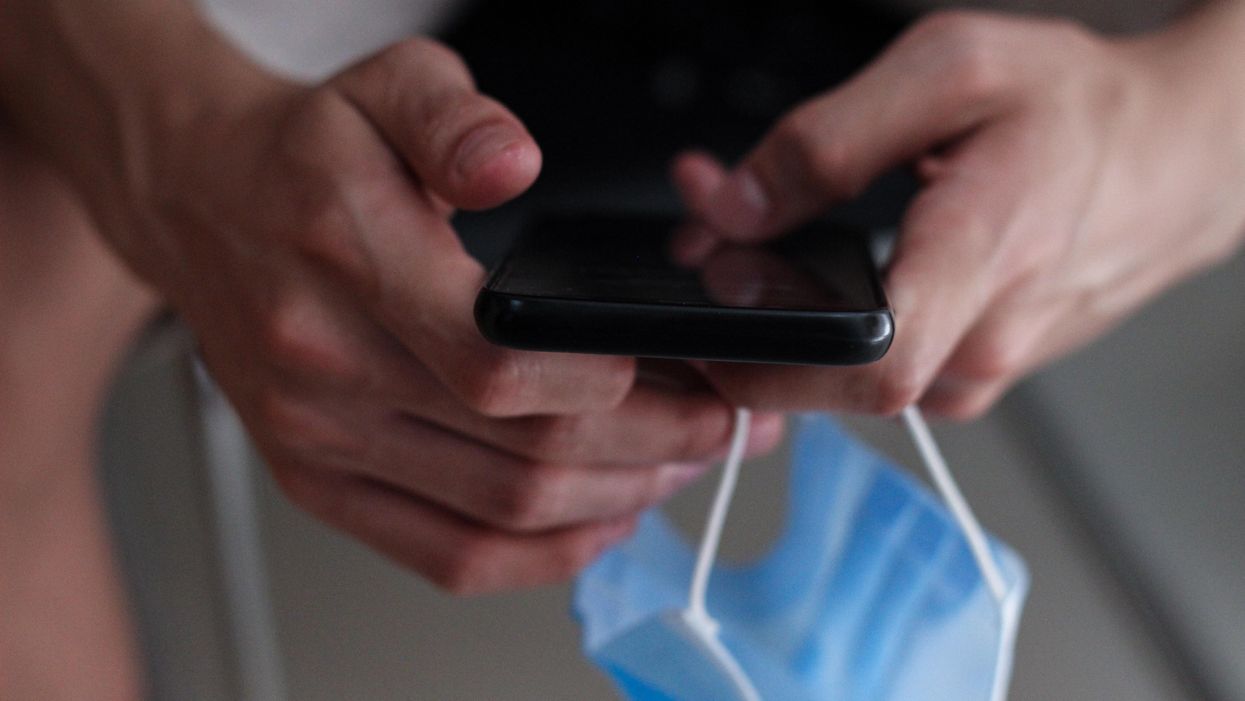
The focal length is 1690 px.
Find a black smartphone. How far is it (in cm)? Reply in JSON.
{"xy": [685, 293], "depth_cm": 31.6}
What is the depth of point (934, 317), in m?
0.347
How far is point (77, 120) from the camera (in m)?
0.421
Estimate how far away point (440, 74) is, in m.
0.350
